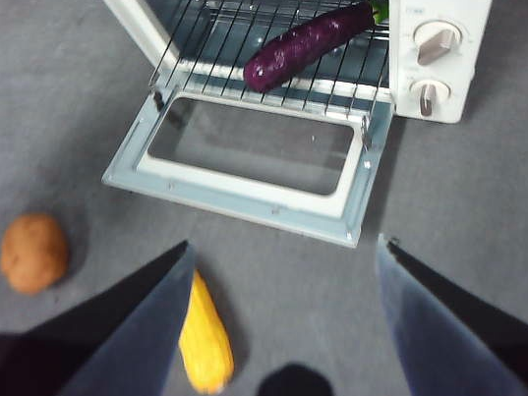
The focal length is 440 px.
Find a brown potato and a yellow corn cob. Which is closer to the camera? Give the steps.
Brown potato: at (33, 254), depth ≈ 45.8 cm
Yellow corn cob: at (206, 344), depth ≈ 39.8 cm
Depths: 39.8 < 45.8
Closer: yellow corn cob
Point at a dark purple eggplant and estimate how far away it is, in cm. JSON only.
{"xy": [308, 45], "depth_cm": 42.6}
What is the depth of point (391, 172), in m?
0.48
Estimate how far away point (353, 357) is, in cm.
40.7
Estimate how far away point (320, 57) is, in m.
0.45
